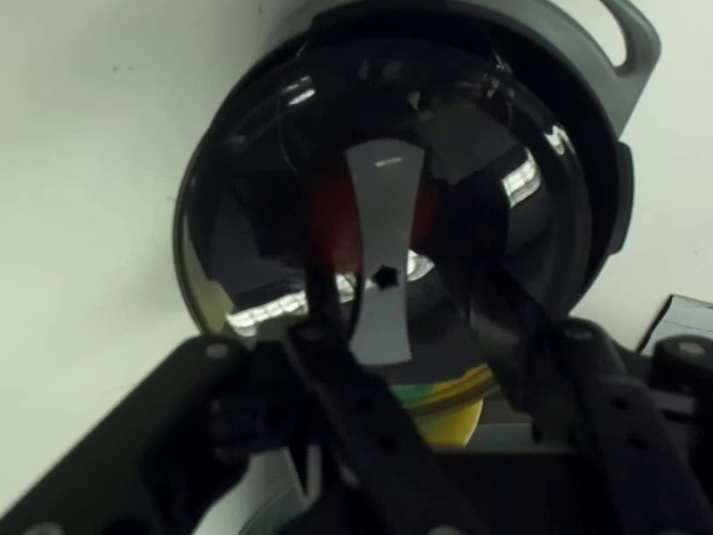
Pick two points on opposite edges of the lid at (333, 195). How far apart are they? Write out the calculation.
Physical size ≈ 10.5 cm
Edge pixels: (190, 166), (589, 249)
Size in pixels = √((589 - 190)² + (249 - 166)²) = 408 px
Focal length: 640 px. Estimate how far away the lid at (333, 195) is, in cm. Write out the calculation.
Distance = focal length · physical size / size in pixels = 640 · 10.5 / 408 = 16.5 cm
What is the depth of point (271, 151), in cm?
15.5
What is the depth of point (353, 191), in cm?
15.5
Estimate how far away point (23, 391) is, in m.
0.327
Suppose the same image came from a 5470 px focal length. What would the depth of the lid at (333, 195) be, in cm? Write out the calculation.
Distance = focal length · physical size / size in pixels = 5470 · 10.5 / 408 = 140.8 cm
